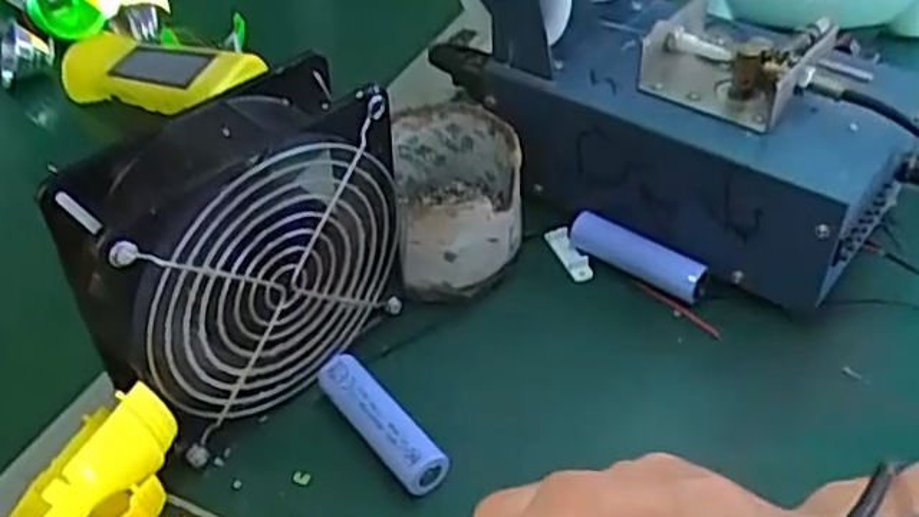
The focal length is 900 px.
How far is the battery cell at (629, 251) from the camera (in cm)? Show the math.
Edge pixels: (571, 223), (700, 286)
Real size ≈ 6.6 cm
Size in pixels = √((700 − 571)² + (286 − 223)²) = 144 px
Distance = focal length × real size / size in pixels = 900 × 6.6 / 144 = 41.2 cm
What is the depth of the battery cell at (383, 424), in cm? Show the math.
Edge pixels: (325, 364), (438, 485)
Real size ≈ 6.4 cm
Size in pixels = √((438 − 325)² + (485 − 364)²) = 166 px
Distance = focal length × real size / size in pixels = 900 × 6.4 / 166 = 34.7 cm
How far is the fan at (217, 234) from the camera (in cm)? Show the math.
Edge pixels: (62, 269), (390, 114)
Real size ≈ 13.6 cm
Size in pixels = √((390 − 62)² + (269 − 114)²) = 363 px
Distance = focal length × real size / size in pixels = 900 × 13.6 / 363 = 33.7 cm
